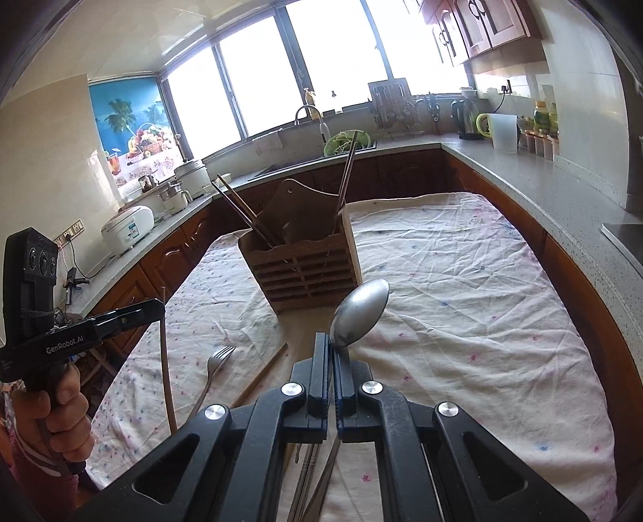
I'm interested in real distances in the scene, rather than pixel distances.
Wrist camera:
Tell me how far it is between point 146,446 and point 385,241. Tell me briefly.
Answer:
As the crow flies, point 146,446 to point 385,241 is 21.6 inches.
Please tell me whether point 379,65 or point 146,446 is farther from the camera. Use a full sentence.
Answer:
When point 379,65 and point 146,446 are compared by camera distance, the farther is point 379,65.
What's the camera's distance to point 292,342? Tell me briefly.
Answer:
The picture puts point 292,342 at a depth of 12.8 inches.
Note to self: check how much farther point 385,241 is from the camera than point 243,246. Use a full sentence.
Answer:
The offset in depth of point 385,241 relative to point 243,246 is 5.9 inches.
How far away does point 329,91 sit from the point where this was shot? Tell me briefly.
Answer:
Point 329,91 appears at a camera distance of 62.8 inches.
How far back from the lens is point 170,291? Use a full sentence.
Answer:
The estimated depth of point 170,291 from the camera is 44.6 inches.
Give the 3D distance separating point 243,246 and point 379,65. Use a full sentence.
Answer:
A straight line from point 243,246 to point 379,65 would be 75.6 inches long.
